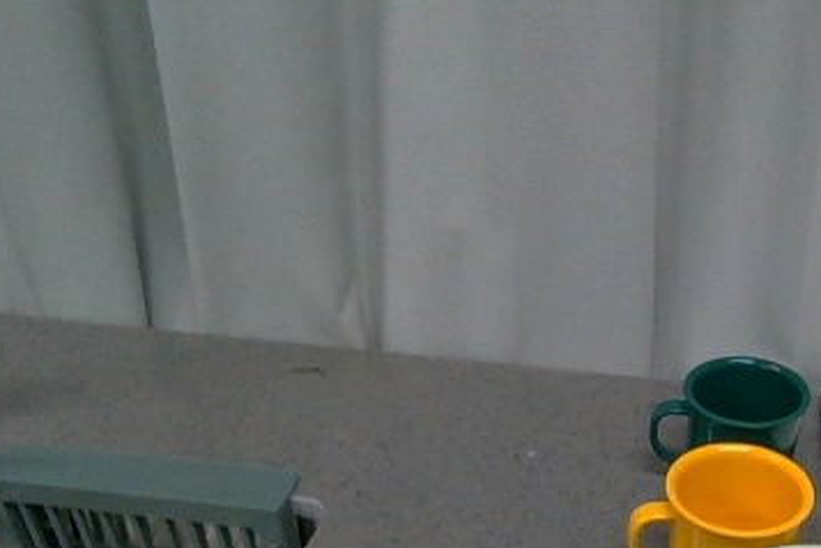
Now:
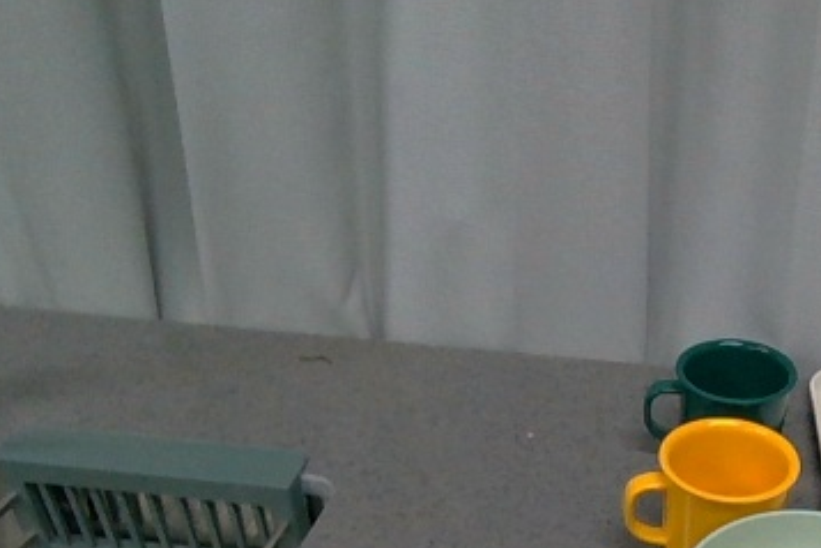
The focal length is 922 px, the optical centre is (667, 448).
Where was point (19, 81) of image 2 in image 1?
[2, 81]
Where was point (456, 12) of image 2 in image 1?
[457, 12]
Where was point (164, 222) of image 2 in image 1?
[154, 227]
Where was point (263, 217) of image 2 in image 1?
[256, 223]
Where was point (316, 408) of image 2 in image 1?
[309, 424]
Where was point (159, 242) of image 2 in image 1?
[149, 248]
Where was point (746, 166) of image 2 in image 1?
[758, 175]
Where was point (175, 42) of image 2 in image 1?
[164, 42]
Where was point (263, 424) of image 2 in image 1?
[254, 441]
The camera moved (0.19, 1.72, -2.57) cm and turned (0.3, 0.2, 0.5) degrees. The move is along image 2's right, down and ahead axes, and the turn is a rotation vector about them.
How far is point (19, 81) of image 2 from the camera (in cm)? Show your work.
Match in image 1: (2, 81)
Lens distortion: too large to triangulate
Depth by eye ≈ 63.7 cm
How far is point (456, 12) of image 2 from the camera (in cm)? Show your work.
Match in image 1: (457, 12)
Lens distortion: small
With the camera's turn undone = (457, 12) rotated by (-0.3, -0.2, -0.5) degrees = (450, 19)
Disparity in y = 19 − 12 = 7 px, too small to triangulate
Depth by eye ≈ 58.8 cm
